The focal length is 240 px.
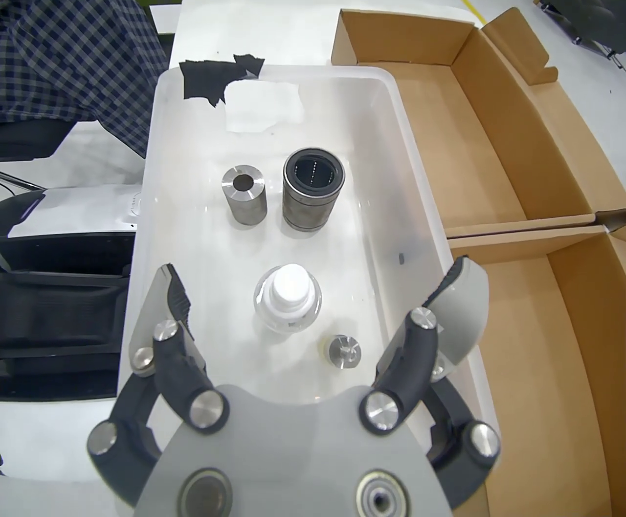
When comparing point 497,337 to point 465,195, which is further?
point 465,195

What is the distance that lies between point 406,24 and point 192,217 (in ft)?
1.263

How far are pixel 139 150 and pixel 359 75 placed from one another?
23.50 inches

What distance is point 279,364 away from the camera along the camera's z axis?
20.8cm

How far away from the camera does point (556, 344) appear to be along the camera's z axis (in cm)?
23.1

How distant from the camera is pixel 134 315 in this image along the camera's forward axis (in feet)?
0.389

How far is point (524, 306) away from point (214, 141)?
38.4 cm

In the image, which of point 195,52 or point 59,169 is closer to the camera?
point 195,52

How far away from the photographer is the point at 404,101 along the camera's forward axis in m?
0.327

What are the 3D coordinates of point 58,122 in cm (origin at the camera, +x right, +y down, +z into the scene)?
(-51.0, -25.9, 43.9)

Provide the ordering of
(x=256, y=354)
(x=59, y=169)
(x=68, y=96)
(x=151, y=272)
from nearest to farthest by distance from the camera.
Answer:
(x=151, y=272)
(x=256, y=354)
(x=68, y=96)
(x=59, y=169)

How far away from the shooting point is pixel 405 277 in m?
0.191

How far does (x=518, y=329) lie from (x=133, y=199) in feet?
2.233

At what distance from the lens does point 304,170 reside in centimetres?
20.9

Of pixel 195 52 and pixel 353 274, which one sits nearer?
pixel 353 274

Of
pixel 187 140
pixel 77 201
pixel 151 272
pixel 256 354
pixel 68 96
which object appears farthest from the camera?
pixel 77 201

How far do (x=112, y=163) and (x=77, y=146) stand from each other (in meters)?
0.192

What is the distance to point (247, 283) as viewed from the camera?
0.229 meters

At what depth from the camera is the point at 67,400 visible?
36.3cm

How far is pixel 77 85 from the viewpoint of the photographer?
398 mm

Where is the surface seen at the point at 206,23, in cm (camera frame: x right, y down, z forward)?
(-16.3, -36.9, 35.9)

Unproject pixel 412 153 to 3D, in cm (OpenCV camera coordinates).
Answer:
(8.0, -7.2, 17.5)

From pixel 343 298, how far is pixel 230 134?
20.7cm
